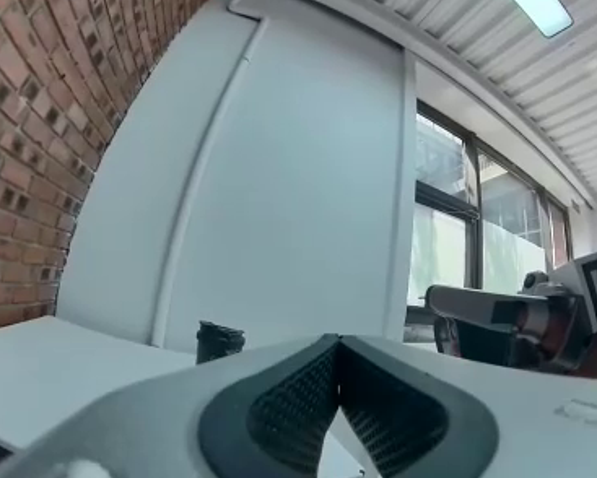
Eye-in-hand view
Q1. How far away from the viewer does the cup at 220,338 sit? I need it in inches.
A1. Approx. 16.1 in.

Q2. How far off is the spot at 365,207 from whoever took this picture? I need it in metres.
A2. Approx. 1.075 m.

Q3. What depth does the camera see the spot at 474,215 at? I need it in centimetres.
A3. Approx. 164.7 cm.

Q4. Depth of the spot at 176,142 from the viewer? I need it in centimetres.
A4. Approx. 88.5 cm.

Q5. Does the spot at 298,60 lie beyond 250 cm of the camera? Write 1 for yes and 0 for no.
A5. 0

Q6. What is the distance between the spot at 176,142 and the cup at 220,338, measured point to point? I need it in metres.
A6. Approx. 0.801 m.

